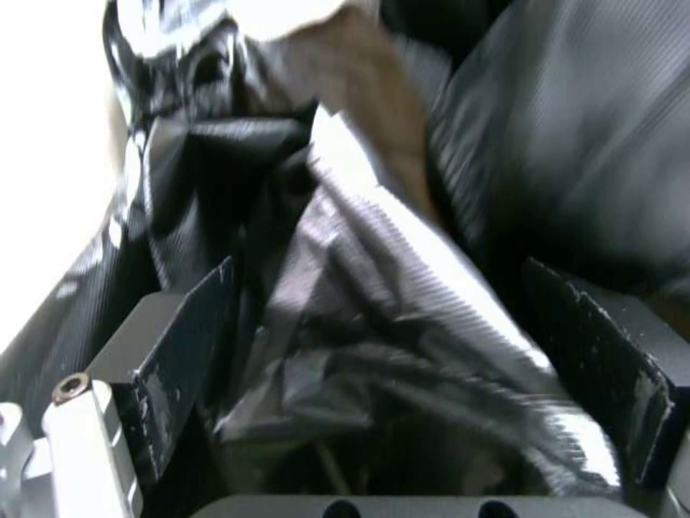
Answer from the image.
Estimate depth: the spot at 210,36. I need it in millimeters. Reply in plain English.
Around 151 mm.

How far away does the spot at 34,77 sit from the point where this was shot? I need it in millimeters. Reply in plain English.
Maybe 156 mm.

What depth would a depth sensor at the camera report for the spot at 142,28? I need it in millimeters. Reply in plain English.
Around 155 mm.

How far do you reckon the spot at 98,162 is from the spot at 25,200? I need it in millimeters. Reply in plain English.
Somewhere around 31 mm.

If I'm looking through this camera, how far away is the spot at 208,61? I need it in millimeters. Reply in plain English.
Somewhere near 151 mm.

What's the camera's distance to the spot at 98,162? I need it in millimeters. Reply in plain English.
The depth is 172 mm.

Give me the range from the camera to the spot at 26,57. I need it in millimeters. Reply in plain English.
I'd estimate 154 mm.

Depth estimate for the spot at 25,200, please. I need it in millimeters. Reply in plain English.
Around 155 mm.

